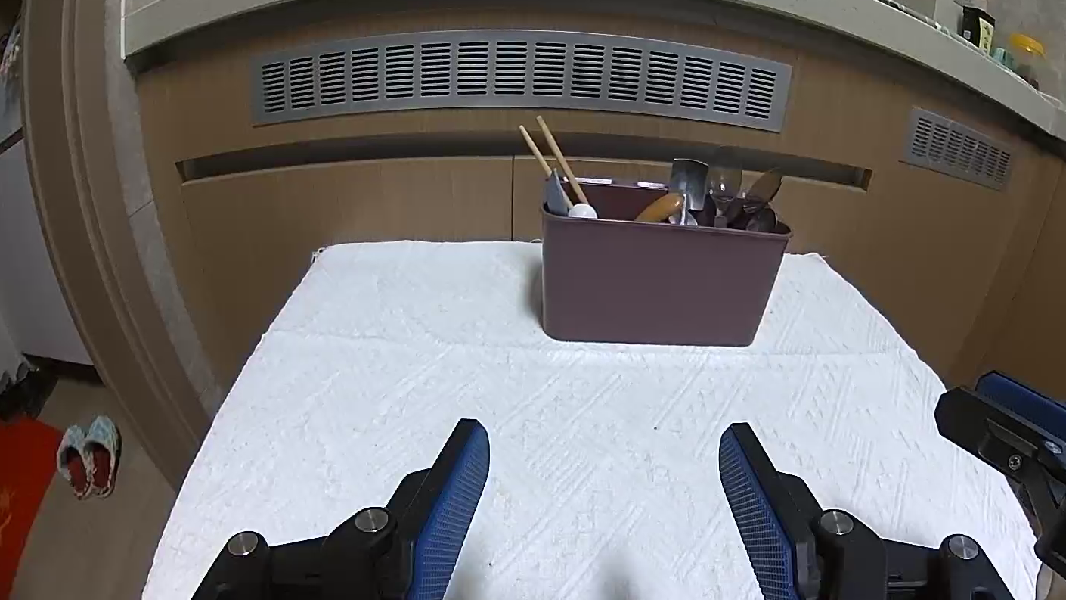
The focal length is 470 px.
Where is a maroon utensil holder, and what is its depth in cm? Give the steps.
Pixel: (619, 278)
Edges: (543, 260), (778, 270)
Apparent span = √((778 − 543)² + (270 − 260)²) = 235 px
Physical span ≈ 18.0 cm
Distance = focal length × physical span / apparent span = 470 × 18.0 / 235 = 36.0 cm
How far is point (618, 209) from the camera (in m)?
0.39
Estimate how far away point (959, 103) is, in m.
0.47
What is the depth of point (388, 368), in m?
0.32
